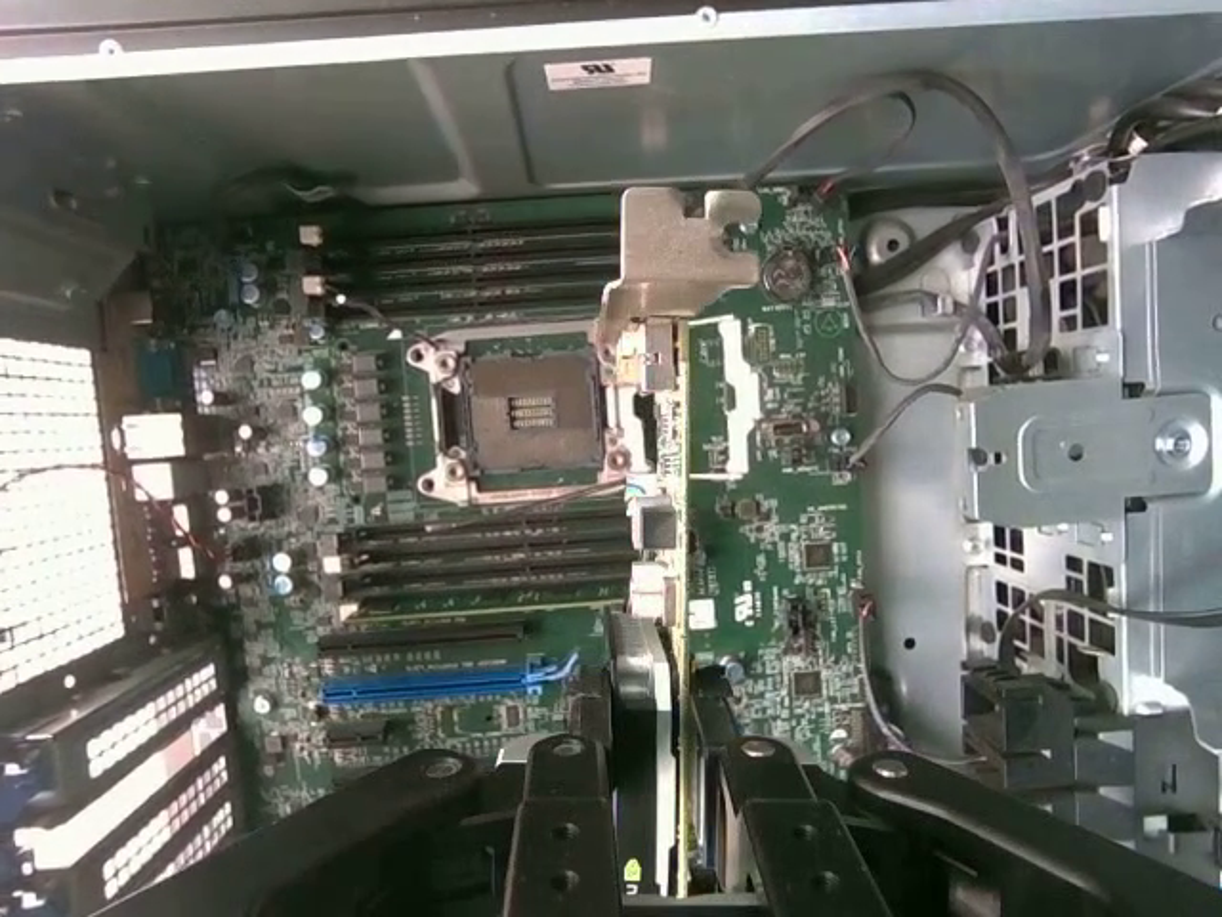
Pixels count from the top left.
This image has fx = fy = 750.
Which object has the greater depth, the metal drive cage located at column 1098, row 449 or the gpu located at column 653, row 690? metal drive cage
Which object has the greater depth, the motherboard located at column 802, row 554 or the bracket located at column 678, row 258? motherboard
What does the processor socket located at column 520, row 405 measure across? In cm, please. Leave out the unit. 7.9
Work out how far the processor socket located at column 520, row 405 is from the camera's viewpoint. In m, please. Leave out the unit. 0.325
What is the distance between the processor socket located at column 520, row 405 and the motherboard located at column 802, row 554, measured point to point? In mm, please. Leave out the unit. 141
